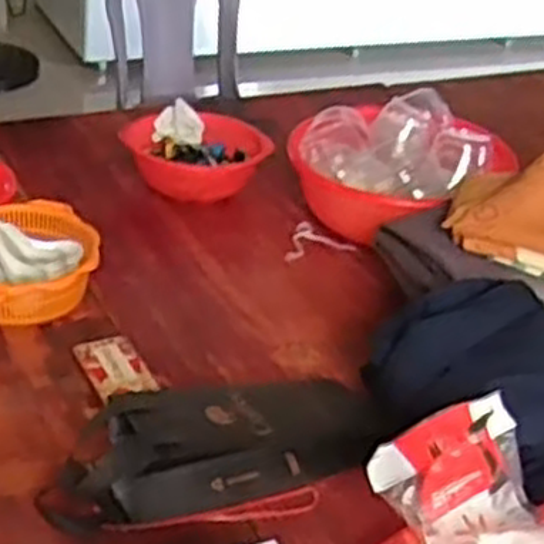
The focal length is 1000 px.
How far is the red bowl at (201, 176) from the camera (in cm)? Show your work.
Edges: (130, 153), (275, 147)
Actual size ~ 24.1 cm
Size in the image = sqrt((275 - 130)**2 + (153 - 147)**2) = 145 px
Distance from the camera = focal length * actual size / size in the image = 1000 * 24.1 / 145 = 166.2 cm
